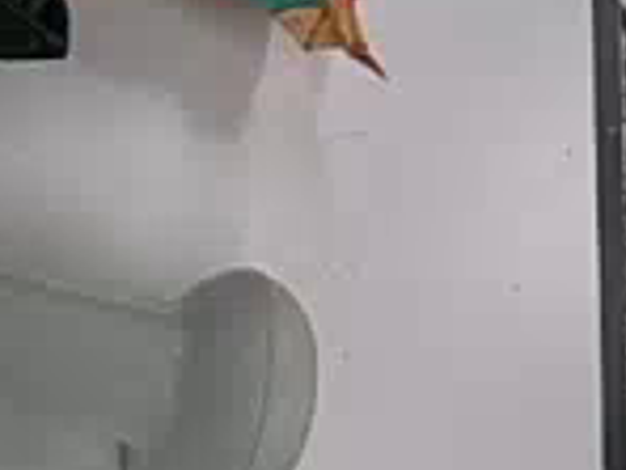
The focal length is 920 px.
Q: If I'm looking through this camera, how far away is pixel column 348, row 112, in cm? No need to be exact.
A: about 37 centimetres
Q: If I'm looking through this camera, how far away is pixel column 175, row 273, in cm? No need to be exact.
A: about 29 centimetres
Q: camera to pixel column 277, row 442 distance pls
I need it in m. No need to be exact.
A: about 0.20 metres
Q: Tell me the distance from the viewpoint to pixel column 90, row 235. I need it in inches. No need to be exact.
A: about 11 inches
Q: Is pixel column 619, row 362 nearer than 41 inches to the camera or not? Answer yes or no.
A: no
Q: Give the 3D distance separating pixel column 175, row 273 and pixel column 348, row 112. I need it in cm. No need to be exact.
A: about 11 centimetres
